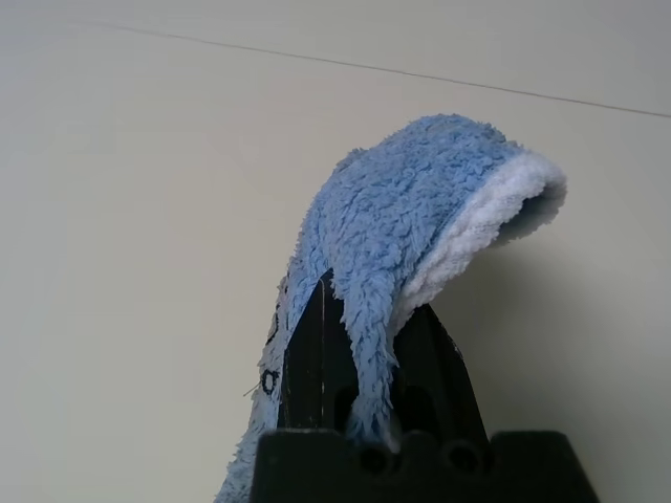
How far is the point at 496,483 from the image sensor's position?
5.7cm

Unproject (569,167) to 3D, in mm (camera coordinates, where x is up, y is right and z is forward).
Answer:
(57, 161, 275)

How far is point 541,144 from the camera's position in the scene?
0.29 m

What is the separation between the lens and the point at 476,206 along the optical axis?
0.10 meters

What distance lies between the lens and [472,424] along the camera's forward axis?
0.237 feet

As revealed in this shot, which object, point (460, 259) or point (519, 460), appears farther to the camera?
point (460, 259)

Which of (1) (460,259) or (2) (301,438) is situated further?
(1) (460,259)

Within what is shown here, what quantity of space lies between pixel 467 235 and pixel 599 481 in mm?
158

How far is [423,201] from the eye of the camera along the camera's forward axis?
0.10m

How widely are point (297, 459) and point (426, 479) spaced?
19 millimetres

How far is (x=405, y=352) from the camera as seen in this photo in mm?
88

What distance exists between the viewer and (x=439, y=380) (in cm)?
8.0

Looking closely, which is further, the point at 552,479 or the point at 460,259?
the point at 460,259

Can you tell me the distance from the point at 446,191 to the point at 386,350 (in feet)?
0.13

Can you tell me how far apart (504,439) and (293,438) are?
0.105ft

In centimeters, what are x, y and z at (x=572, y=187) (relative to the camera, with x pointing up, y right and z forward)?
(4.2, 15.8, 26.5)

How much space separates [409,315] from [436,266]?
0.043ft

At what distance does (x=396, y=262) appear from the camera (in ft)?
0.31

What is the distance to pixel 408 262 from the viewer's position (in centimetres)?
9.5

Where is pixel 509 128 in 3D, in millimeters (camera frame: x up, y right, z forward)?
(91, 133, 305)

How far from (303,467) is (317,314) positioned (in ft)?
0.13
